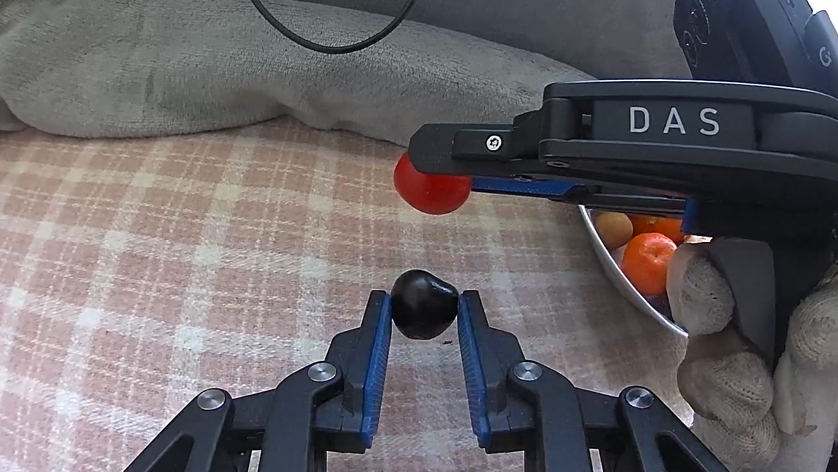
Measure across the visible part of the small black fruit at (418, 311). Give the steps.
Physical span ≈ 2.4 cm
Endpoints: (406, 337), (436, 276)
Apparent span = sqrt((436 - 406)^2 + (337 - 276)^2) = 68 px
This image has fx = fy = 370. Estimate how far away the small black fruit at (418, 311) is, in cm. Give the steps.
Depth = focal length * physical span / apparent span = 370 * 2.4 / 68 = 13.1 cm
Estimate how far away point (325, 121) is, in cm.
20.8
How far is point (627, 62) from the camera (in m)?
0.26
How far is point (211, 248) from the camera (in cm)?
14.2
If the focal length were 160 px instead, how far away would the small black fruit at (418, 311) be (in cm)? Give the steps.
Depth = focal length * physical span / apparent span = 160 * 2.4 / 68 = 5.6 cm
